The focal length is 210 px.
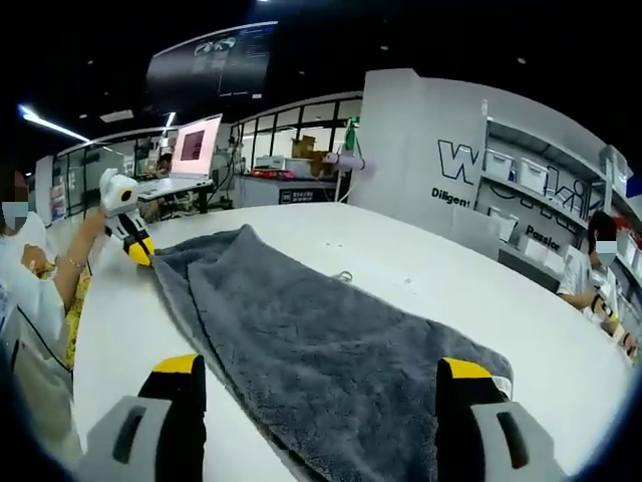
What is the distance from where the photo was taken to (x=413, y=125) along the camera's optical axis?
2106mm

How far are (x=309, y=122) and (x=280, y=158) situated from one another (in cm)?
179.9

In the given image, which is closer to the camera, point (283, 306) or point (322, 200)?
point (283, 306)

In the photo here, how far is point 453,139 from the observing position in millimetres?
1820

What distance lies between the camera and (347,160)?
2.278 m

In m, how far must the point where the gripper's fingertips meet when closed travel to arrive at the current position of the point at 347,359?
0.098

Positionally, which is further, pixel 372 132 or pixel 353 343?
pixel 372 132

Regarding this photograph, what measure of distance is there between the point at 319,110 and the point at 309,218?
12.658 ft

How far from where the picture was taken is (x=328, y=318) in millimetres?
272

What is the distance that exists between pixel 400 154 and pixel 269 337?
2751 mm

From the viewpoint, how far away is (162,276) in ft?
0.884

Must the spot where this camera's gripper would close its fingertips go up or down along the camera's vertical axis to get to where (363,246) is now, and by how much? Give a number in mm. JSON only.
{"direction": "up", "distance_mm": 84}

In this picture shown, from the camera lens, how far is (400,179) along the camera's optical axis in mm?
2416

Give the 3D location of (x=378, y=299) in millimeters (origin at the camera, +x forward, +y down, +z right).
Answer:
(336, 71, 94)

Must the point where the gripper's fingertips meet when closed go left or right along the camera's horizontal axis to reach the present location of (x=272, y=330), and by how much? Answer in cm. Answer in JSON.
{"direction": "left", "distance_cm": 7.1}

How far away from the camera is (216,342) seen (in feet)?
0.666

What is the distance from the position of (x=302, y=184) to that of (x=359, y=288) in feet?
7.251

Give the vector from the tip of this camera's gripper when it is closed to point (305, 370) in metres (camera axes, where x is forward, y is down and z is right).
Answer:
(0.064, 0.059, -0.028)

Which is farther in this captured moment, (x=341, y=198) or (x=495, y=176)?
(x=341, y=198)

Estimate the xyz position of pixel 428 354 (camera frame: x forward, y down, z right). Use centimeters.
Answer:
(21.9, 12.2, 13.4)

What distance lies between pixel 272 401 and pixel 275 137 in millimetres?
5383

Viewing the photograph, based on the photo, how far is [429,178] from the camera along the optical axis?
7.073 feet

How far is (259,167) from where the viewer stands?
8.537 feet

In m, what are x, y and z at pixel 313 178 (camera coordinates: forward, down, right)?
(2.604, -1.022, -0.108)

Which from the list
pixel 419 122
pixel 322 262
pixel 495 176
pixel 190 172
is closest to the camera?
pixel 322 262

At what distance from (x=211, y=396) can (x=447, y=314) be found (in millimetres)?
378

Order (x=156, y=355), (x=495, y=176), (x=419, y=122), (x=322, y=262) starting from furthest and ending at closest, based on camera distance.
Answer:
1. (x=419, y=122)
2. (x=495, y=176)
3. (x=322, y=262)
4. (x=156, y=355)
